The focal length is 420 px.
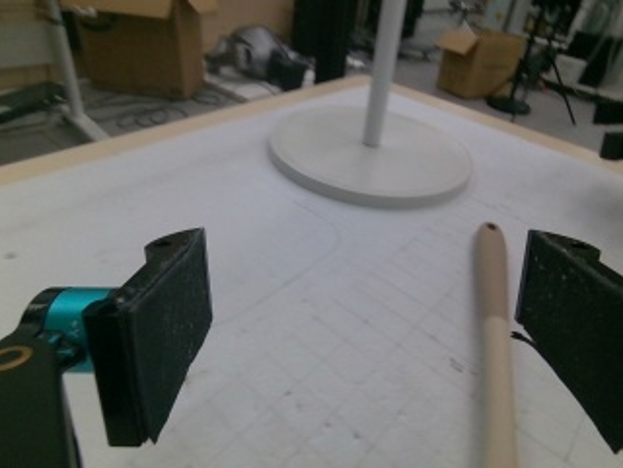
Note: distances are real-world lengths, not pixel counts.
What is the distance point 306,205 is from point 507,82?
289.3 cm

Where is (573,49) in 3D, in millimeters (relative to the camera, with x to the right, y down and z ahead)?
(1893, -1331, 2972)

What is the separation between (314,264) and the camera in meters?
0.291

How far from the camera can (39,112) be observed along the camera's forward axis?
190.9 cm

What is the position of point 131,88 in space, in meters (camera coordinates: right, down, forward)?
(-0.929, -0.750, 2.186)

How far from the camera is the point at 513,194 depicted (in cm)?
39.8

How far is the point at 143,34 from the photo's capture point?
1.995 metres

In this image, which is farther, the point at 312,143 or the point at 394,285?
the point at 312,143

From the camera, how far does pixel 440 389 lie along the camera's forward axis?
0.219 metres

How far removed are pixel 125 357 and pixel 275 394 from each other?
0.156 m

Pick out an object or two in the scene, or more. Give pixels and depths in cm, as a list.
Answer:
- handle [497, 332]: 24.0 cm

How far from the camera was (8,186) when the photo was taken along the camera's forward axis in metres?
0.335

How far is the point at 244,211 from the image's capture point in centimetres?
33.4

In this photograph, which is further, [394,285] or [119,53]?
[119,53]

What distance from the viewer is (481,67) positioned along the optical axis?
2.561 metres

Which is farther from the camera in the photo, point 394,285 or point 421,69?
point 421,69

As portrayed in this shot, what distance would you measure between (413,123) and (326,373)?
0.353m

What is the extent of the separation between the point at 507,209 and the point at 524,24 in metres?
4.205
